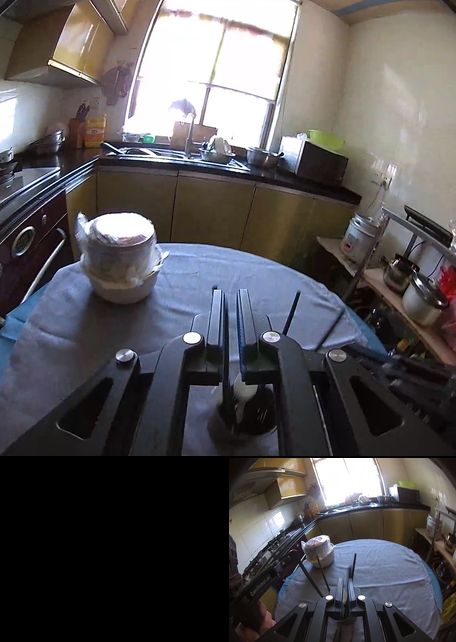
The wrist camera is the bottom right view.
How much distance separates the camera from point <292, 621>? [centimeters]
4.6
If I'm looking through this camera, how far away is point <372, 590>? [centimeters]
32.7
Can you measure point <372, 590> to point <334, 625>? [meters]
0.205
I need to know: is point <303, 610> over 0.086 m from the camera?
No
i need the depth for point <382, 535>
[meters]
1.097
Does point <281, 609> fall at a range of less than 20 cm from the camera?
No
